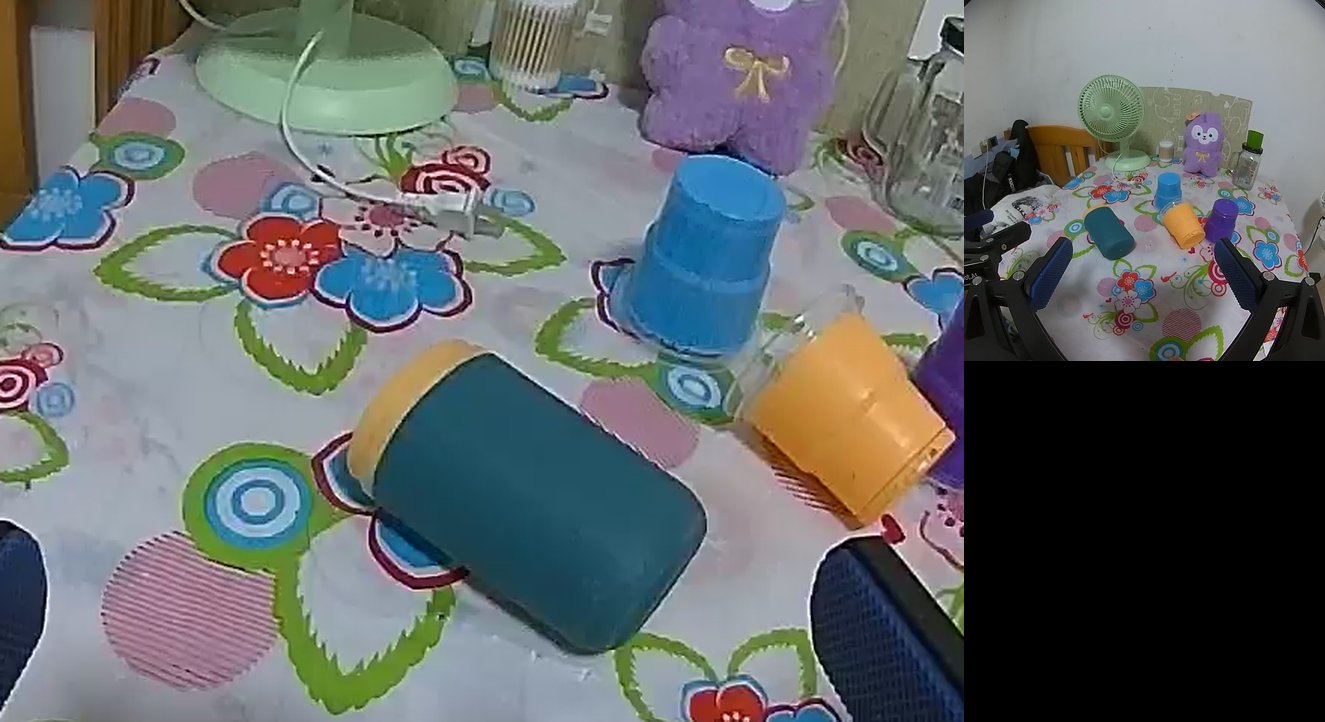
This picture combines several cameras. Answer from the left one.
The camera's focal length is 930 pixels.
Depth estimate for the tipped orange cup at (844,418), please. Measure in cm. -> 33.0cm.
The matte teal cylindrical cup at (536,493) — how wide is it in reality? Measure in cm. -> 6.5cm.
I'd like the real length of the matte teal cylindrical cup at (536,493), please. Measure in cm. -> 11.3cm.
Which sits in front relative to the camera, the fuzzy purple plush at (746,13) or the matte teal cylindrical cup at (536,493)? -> The matte teal cylindrical cup.
